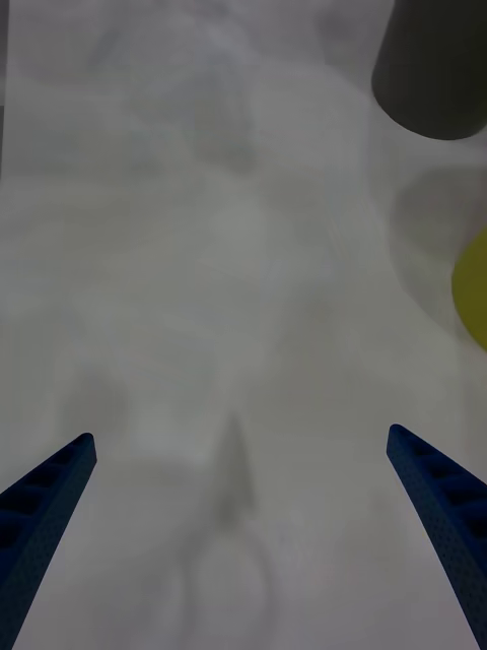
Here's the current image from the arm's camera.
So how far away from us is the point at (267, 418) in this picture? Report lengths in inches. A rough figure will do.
13 in.

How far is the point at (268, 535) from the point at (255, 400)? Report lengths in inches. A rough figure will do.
4 in.

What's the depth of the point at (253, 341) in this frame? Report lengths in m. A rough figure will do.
0.35 m.

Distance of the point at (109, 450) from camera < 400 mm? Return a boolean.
True

